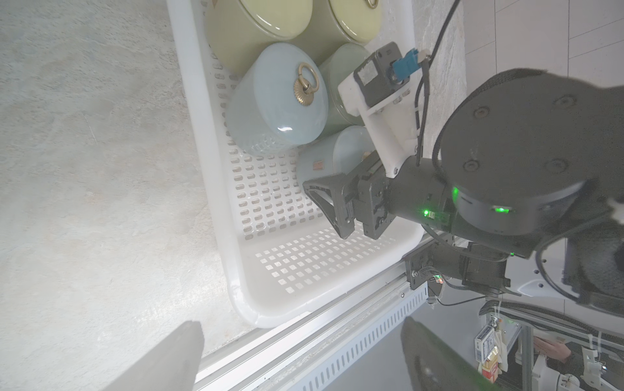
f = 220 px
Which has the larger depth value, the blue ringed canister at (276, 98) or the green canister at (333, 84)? the green canister
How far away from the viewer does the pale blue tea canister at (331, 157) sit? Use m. approximately 0.236 m
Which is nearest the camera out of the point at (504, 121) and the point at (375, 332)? the point at (504, 121)
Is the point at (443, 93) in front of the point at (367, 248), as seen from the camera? no
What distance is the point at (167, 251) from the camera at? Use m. approximately 0.219 m
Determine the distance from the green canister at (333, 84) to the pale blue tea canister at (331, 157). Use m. approximately 0.068 m
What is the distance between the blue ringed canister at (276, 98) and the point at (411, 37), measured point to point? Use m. approximately 0.203 m
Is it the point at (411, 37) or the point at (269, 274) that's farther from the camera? the point at (411, 37)
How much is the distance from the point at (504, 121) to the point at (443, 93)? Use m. approximately 0.496 m
